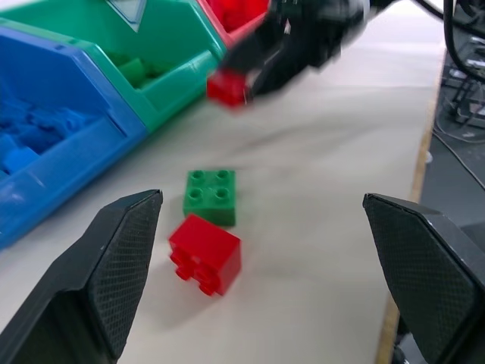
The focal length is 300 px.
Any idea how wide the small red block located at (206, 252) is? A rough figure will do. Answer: 4 centimeters
